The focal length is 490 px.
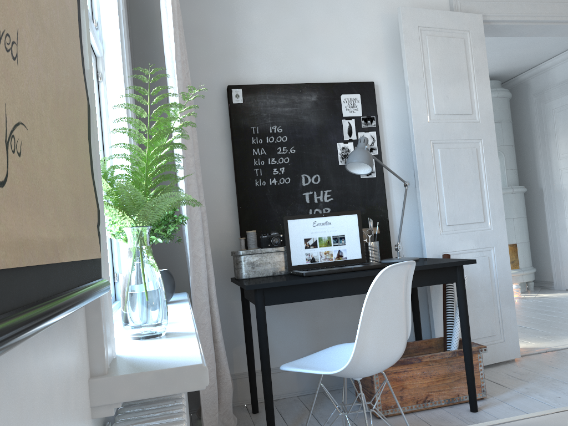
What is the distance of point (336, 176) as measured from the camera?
308 cm

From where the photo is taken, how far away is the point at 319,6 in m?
3.18

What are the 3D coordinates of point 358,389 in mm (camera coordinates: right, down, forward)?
(410, 925, 2722)

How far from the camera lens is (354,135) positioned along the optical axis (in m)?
3.12

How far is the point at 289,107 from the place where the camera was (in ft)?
9.98

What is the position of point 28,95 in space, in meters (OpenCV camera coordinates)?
(-0.24, -0.12, 0.45)

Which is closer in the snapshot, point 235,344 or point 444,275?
point 444,275

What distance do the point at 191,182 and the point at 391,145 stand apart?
1592mm

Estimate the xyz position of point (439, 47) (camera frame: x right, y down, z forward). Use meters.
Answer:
(1.01, -1.14, 3.20)

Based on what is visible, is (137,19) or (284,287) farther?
(137,19)

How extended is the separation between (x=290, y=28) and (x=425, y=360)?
84.6 inches

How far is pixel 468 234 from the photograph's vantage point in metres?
3.18

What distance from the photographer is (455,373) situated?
258 cm

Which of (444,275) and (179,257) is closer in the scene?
(444,275)

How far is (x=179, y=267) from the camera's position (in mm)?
2903

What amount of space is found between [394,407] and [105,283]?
2.12m

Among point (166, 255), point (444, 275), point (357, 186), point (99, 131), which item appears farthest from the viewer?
point (357, 186)

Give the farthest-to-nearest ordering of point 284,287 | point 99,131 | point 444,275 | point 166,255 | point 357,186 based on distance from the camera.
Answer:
point 357,186
point 166,255
point 444,275
point 284,287
point 99,131

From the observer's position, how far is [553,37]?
17.2 feet

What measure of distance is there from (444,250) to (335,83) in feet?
4.14

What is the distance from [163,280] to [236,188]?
51.1 inches

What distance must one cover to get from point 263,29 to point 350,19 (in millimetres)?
593

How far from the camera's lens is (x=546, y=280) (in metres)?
6.44
